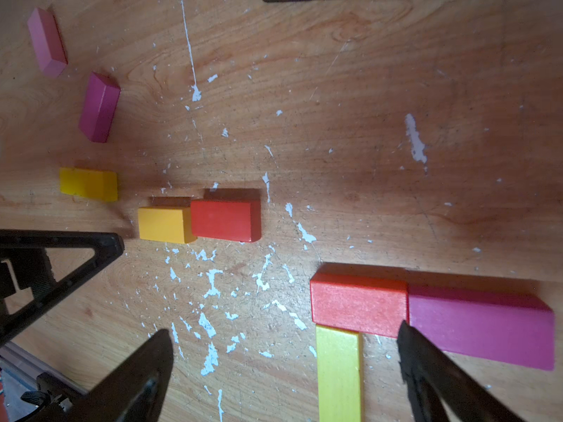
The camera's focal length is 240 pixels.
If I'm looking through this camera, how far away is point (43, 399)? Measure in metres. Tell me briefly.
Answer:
About 0.390 meters.
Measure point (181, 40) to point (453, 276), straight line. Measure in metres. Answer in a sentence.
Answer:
That's roughly 0.266 meters.
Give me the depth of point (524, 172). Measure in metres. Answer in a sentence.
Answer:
The depth is 0.117 meters.
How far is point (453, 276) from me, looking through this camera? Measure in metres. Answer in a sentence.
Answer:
That's 0.136 meters.
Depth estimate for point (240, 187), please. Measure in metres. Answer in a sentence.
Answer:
It's roughly 0.196 meters from the lens.
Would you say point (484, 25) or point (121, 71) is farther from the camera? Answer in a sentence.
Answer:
Point (121, 71), it's more distant.
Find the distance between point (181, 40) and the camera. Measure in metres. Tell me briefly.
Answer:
Estimated at 0.207 meters.
